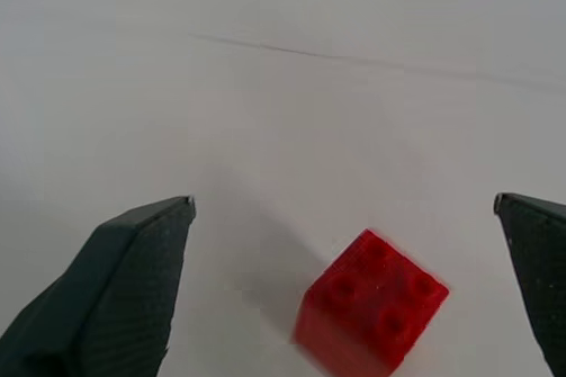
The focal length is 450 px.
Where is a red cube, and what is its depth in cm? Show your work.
Position in the image: (371, 312)
Edges: (323, 273), (410, 350)
Span in pixels = √((410 − 323)² + (350 − 273)²) = 116 px
True span ≈ 3.2 cm
Depth = focal length × true span ÷ span in pixels = 450 × 3.2 ÷ 116 = 12.4 cm
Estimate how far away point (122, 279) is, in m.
0.07
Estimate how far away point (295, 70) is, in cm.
25.9
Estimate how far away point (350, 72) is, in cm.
26.5
